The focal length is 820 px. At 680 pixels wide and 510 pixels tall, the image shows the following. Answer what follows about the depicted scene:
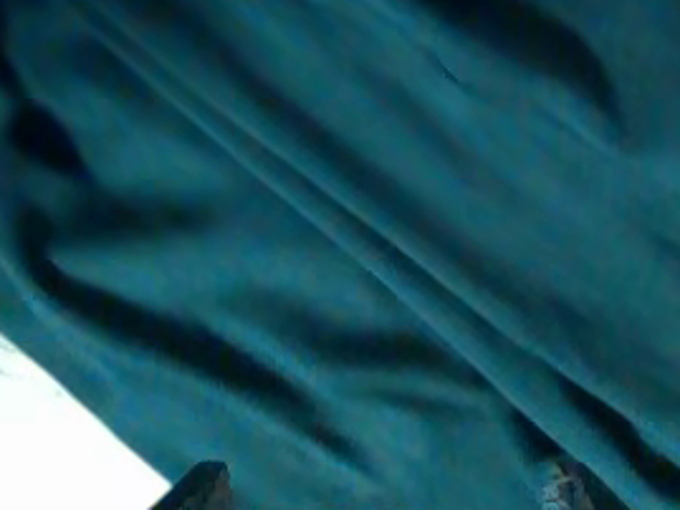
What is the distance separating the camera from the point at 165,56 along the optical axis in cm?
16.3

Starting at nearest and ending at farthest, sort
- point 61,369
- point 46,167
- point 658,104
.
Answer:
point 658,104 → point 46,167 → point 61,369

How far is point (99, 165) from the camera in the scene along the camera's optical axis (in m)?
0.18

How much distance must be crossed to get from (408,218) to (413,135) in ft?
0.06

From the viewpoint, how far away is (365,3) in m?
0.15

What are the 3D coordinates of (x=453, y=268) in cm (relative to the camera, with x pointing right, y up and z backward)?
(2.4, -0.3, -16.8)

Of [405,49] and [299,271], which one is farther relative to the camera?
[299,271]

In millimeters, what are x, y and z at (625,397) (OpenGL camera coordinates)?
(59, -30, -168)

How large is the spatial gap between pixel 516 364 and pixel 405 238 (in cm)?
3.7

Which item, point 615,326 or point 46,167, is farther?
point 46,167

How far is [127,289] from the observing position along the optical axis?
19.3 centimetres

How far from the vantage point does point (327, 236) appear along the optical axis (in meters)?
0.17

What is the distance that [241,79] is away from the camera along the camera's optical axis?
163 mm

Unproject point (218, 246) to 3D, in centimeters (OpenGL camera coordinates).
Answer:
(-2.6, 0.2, -18.1)

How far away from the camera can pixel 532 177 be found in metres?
0.16

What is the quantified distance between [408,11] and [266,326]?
79 millimetres

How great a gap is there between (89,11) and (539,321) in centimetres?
11.0

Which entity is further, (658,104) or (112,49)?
(112,49)

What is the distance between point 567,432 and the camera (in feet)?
0.57

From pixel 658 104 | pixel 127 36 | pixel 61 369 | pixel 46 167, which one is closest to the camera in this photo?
pixel 658 104

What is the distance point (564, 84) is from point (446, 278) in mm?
47

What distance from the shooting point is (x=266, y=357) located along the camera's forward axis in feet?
0.62

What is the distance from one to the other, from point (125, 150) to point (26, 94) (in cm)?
2.5
